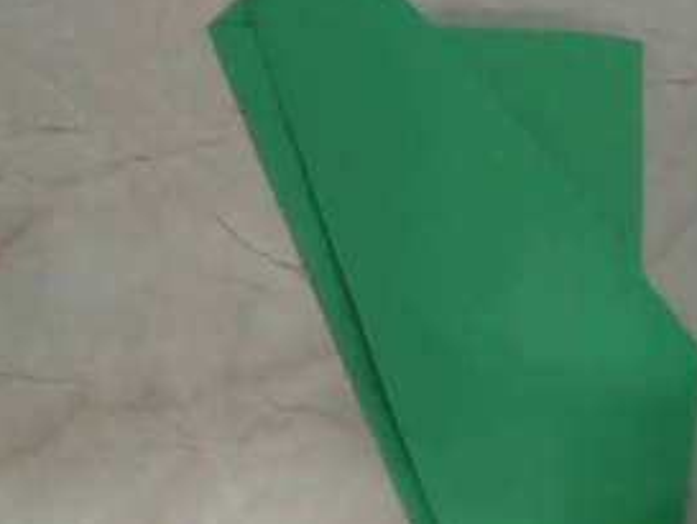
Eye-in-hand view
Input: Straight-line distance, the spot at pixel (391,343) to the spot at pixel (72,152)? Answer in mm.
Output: The straight-line distance between the spot at pixel (391,343) and the spot at pixel (72,152) is 61mm.
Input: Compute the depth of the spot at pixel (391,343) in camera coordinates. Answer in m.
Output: The depth of the spot at pixel (391,343) is 0.169m.
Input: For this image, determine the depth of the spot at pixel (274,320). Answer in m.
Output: The distance from the camera to the spot at pixel (274,320) is 0.162m.
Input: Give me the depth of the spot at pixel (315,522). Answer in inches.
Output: Looking through the camera, the spot at pixel (315,522) is about 6.5in away.
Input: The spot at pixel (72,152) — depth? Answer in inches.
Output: The camera sees the spot at pixel (72,152) at a depth of 5.9in.
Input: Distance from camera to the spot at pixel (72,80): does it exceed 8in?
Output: Nope
